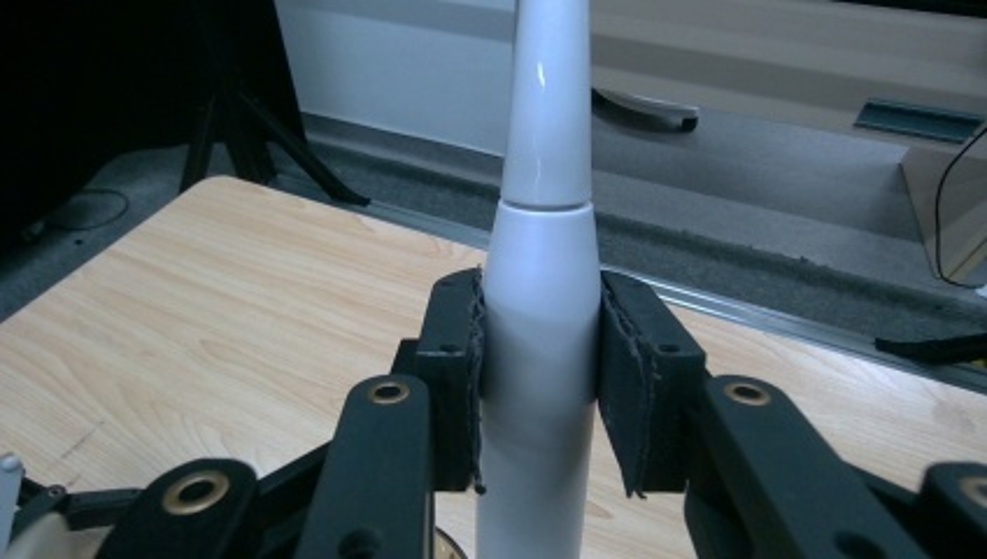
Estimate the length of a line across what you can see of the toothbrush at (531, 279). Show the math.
Actual size: about 2.1 cm
Opposite edges: (482, 278), (599, 281)
Apparent size = sqrt((599 - 482)^2 + (281 - 278)^2) = 117 px
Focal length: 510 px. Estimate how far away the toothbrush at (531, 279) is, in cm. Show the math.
Depth = focal length * actual size / apparent size = 510 * 2.1 / 117 = 9.2 cm
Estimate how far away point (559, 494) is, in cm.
10.4
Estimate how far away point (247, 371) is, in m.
0.373
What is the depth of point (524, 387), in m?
0.092
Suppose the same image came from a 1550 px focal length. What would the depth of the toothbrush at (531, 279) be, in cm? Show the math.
Depth = focal length * actual size / apparent size = 1550 * 2.1 / 117 = 27.8 cm
